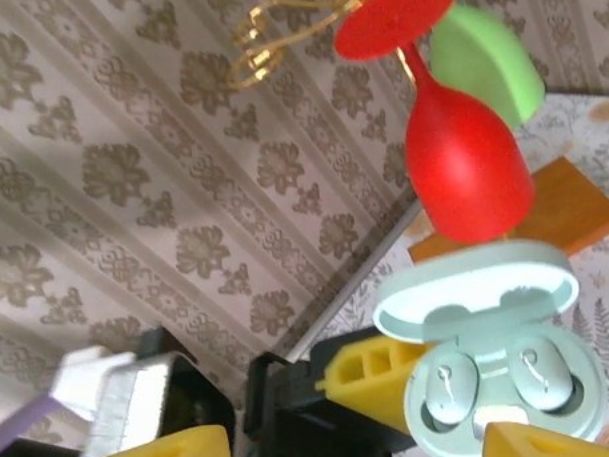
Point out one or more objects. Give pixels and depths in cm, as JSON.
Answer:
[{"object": "orange board", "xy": [547, 205], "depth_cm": 54.8}, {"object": "red goblet", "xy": [460, 172], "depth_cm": 33.6}]

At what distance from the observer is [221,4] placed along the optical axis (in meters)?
0.581

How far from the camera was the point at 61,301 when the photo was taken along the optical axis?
1.872 ft

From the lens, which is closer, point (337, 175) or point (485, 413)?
point (485, 413)

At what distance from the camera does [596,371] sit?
0.136m

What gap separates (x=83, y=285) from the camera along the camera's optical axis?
578 millimetres

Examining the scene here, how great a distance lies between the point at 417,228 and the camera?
672 mm

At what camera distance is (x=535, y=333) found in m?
0.147

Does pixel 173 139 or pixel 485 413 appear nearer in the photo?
pixel 485 413

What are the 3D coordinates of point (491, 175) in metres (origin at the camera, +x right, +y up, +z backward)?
(0.123, 0.035, -0.336)

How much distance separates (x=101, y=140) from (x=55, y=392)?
0.427 metres

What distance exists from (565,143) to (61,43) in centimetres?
56.0

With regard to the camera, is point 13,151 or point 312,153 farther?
point 312,153

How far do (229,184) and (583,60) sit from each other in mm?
470

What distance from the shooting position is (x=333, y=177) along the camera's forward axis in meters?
0.711

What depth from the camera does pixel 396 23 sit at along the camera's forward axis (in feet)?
0.964

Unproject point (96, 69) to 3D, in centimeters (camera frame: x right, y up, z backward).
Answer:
(-20.3, 15.6, -53.6)

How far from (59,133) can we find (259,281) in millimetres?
289
